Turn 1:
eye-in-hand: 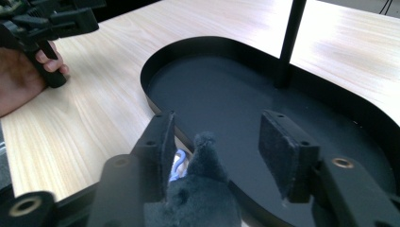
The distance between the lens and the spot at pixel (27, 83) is 27.3 cm.
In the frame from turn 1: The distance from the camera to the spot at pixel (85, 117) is 25.1 cm.
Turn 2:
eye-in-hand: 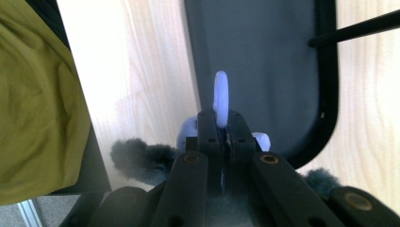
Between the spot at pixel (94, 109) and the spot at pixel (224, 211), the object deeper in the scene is the spot at pixel (94, 109).
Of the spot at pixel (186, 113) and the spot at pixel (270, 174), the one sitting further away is the spot at pixel (186, 113).
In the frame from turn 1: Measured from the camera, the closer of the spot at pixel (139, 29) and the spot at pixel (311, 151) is the spot at pixel (311, 151).
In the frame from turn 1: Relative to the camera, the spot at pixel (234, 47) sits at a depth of 29.3 cm.
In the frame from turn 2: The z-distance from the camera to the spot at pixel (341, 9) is 23.5 cm.
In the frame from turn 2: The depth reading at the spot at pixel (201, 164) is 6.8 cm.
